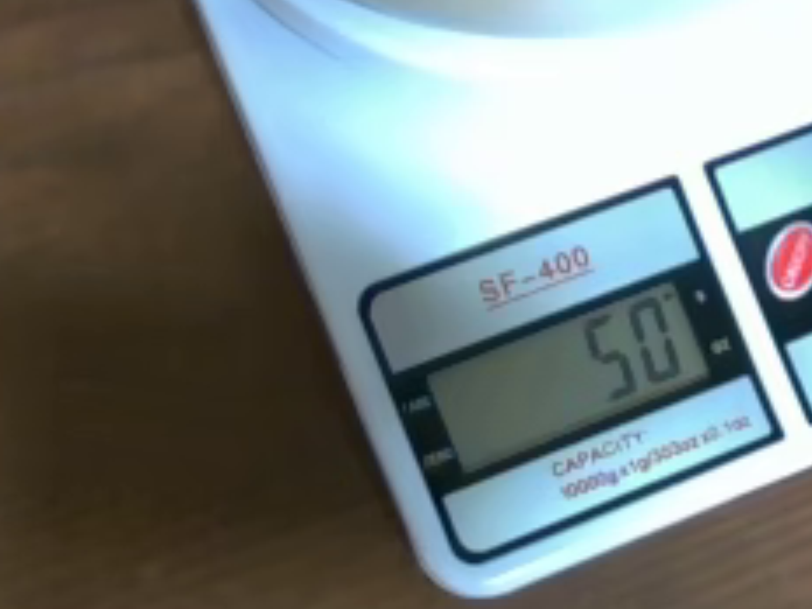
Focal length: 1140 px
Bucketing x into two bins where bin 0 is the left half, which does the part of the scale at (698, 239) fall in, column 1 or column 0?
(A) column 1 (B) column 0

(A)

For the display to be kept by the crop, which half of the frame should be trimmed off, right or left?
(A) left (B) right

(A)

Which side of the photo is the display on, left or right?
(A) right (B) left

(A)

